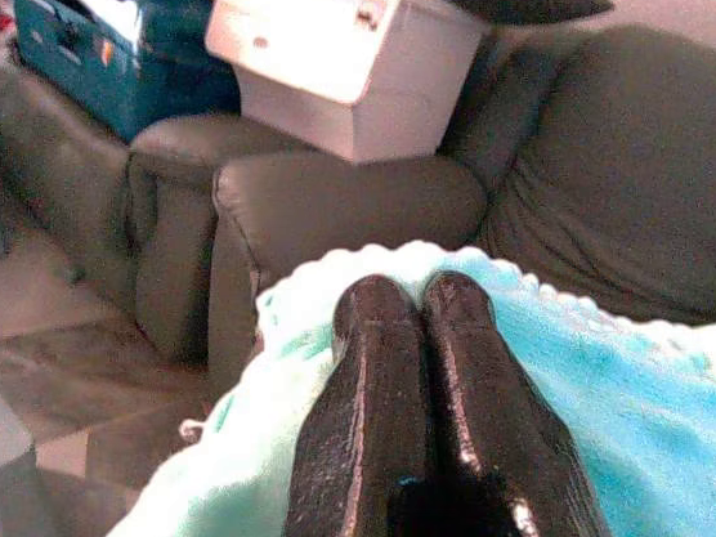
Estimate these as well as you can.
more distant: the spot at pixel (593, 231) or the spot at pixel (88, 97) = spot at pixel (88, 97)
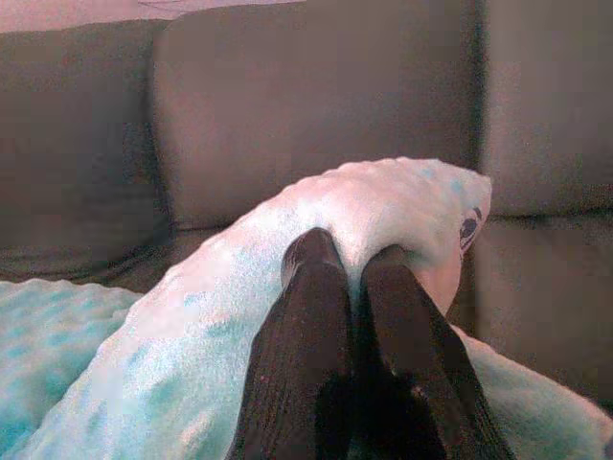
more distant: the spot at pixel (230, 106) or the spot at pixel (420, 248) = spot at pixel (230, 106)
